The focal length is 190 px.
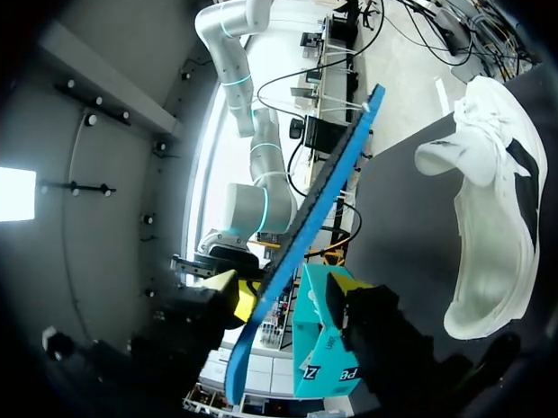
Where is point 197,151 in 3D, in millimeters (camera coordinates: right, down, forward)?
(-1395, -982, 2935)

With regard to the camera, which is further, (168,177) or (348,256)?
(168,177)

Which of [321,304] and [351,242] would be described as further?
[351,242]

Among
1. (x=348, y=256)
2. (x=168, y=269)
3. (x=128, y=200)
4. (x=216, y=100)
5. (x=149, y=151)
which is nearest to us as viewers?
(x=348, y=256)

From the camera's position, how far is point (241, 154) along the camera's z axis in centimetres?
320.8

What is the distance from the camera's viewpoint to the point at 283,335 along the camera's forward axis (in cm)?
290.8

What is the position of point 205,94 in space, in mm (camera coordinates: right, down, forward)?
(-1425, -2209, 2996)

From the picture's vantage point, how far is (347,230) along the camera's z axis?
9.549ft

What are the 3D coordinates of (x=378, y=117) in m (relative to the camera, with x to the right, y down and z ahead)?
(1.300, -1.196, 2.024)

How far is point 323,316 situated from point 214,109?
352.5 centimetres

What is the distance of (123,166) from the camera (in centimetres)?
213.8

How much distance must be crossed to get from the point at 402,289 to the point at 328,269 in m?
0.352

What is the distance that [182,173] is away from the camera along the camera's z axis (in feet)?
10.114

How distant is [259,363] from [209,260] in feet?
10.967

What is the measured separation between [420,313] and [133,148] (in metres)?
3.481

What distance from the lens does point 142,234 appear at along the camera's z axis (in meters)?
2.713

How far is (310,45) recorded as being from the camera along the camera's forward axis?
2.783 m

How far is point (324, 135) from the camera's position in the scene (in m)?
2.275

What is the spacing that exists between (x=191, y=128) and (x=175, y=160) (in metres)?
0.657

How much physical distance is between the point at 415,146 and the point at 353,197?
2.672 meters

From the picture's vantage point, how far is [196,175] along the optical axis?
2.965 meters

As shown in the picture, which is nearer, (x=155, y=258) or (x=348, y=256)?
(x=348, y=256)

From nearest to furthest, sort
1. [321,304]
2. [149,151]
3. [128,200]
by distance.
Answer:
[321,304]
[128,200]
[149,151]
